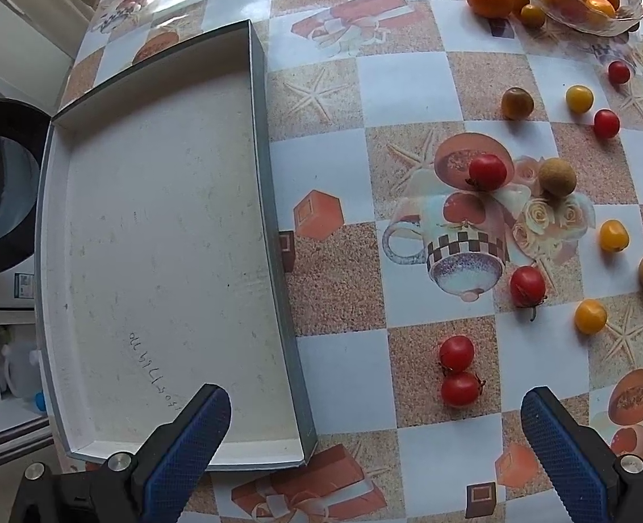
In the actual world, the spot at pixel (529, 316) is how far from the spot at pixel (145, 457)? A rough figure will do. Reply in plain English. The real-world distance between the spot at pixel (529, 316) and the spot at pixel (145, 457) is approximately 21 centimeters.
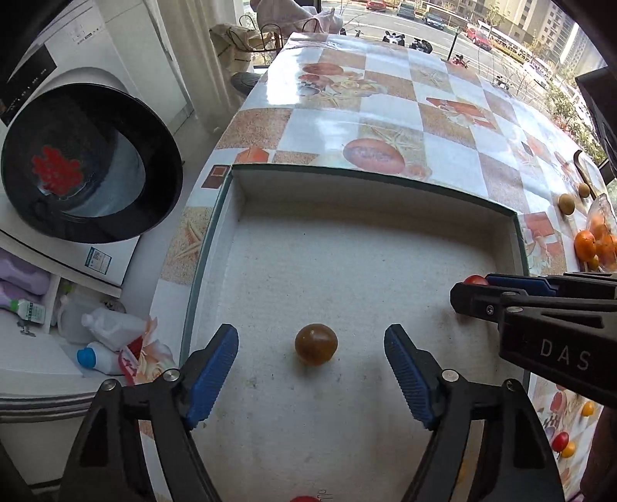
In the actual world, the spot at pixel (229, 225) is how far from the spot at pixel (475, 138)? A rough figure will do. Reply in plain English. The real-world distance between the spot at pixel (229, 225) and the spot at pixel (475, 138) is approximately 27 centimeters.
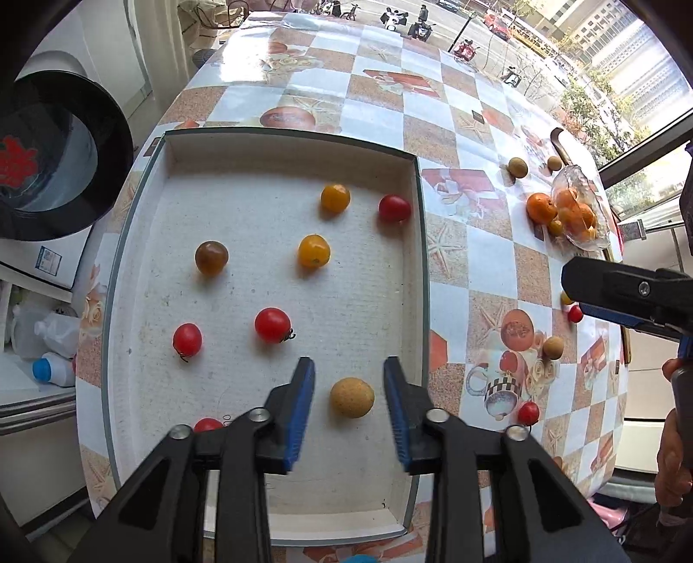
In the actual world, the spot at pixel (285, 375) is how far from the spot at pixel (172, 183)? A rough figure will do. Reply in plain English. The real-world distance between the spot at pixel (285, 375) and the spot at pixel (172, 183) is approximately 18 centimeters.
